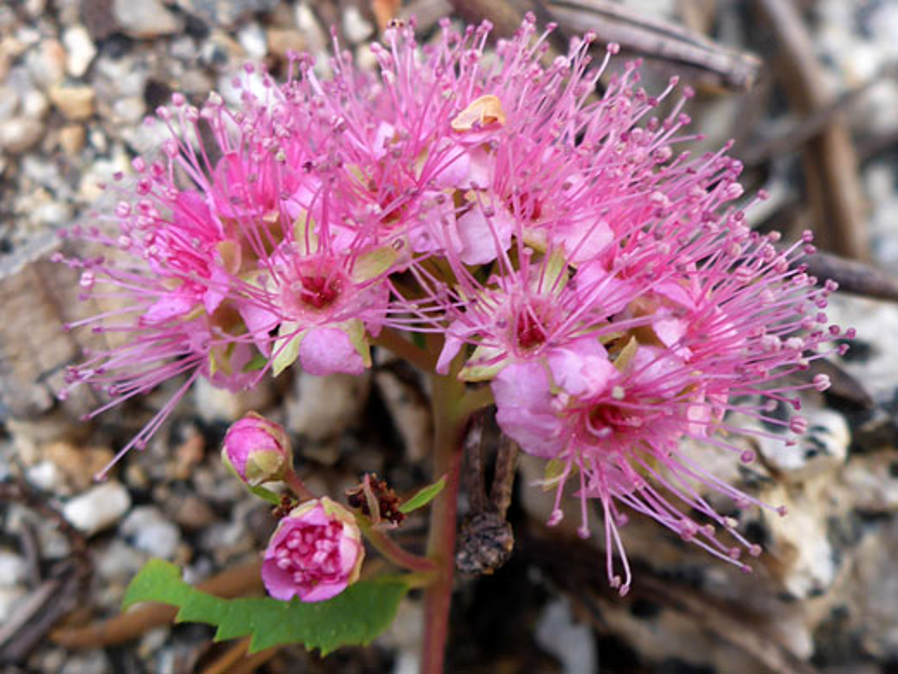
Input: Judge whether the pink flower bud @ column 313, row 553 lies more than 100 mm away from the camera.
Output: no
Input: How far away does the cluster of buds @ column 470, row 267 sit from the point where this was shot? (in millimeters)
Output: 67 mm
Input: Estimate the real-world distance between the pink flower bud @ column 313, row 553 and the cluster of buds @ column 470, row 267. (in millimeters)
Output: 17 mm
